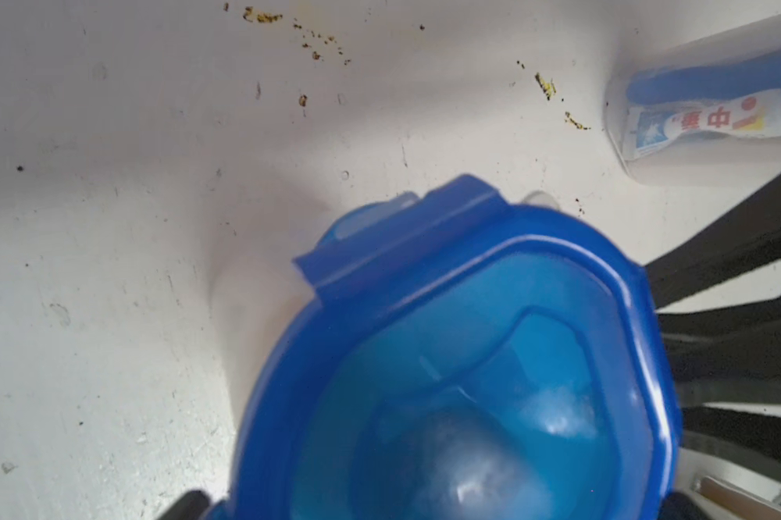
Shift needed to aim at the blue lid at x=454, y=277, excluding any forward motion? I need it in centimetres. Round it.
1 cm to the right and 4 cm up
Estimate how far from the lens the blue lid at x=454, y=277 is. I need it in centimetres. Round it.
around 8 cm
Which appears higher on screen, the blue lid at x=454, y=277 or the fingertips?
the blue lid at x=454, y=277
